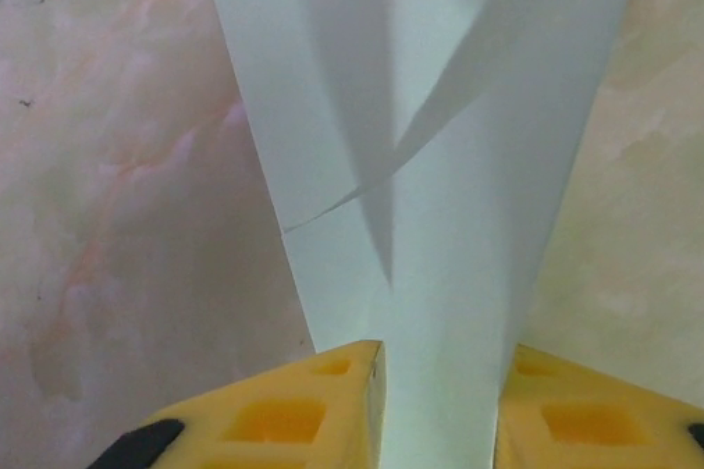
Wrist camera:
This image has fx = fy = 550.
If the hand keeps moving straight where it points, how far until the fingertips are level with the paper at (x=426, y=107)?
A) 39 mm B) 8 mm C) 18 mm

A

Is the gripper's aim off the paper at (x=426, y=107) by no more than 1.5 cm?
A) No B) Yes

A

